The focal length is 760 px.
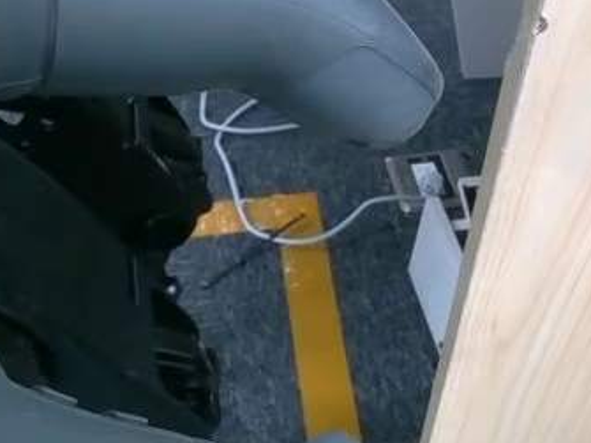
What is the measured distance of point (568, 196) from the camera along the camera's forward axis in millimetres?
301

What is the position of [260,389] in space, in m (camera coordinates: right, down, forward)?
(-0.038, 0.195, 0.893)

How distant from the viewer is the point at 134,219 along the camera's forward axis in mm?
530

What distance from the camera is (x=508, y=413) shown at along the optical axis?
17.47 inches

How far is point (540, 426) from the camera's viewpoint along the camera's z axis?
468 mm

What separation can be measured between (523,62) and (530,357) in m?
0.20

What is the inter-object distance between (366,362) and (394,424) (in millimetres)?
85

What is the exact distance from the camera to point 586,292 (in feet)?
1.17

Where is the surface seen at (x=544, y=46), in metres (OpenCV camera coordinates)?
(0.081, -0.057, 0.243)

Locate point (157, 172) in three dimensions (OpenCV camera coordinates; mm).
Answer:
(-84, -30, 517)

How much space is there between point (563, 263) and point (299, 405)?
588 millimetres

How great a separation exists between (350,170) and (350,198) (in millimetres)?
51

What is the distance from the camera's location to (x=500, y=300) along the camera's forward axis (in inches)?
13.78

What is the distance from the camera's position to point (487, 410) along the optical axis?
0.44 metres

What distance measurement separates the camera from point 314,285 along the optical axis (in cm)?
96.9

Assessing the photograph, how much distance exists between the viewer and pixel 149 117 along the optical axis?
53.0 cm
